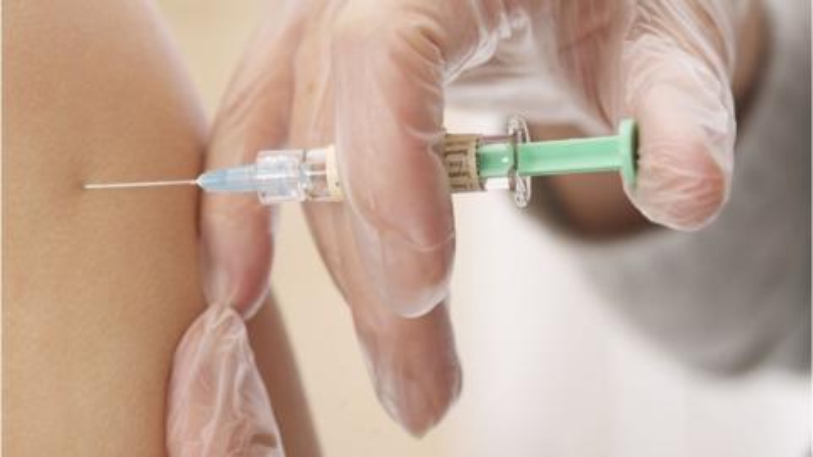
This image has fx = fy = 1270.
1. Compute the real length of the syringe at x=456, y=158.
0.097m
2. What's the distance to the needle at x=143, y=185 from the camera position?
0.247m
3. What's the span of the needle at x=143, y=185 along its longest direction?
0.022m
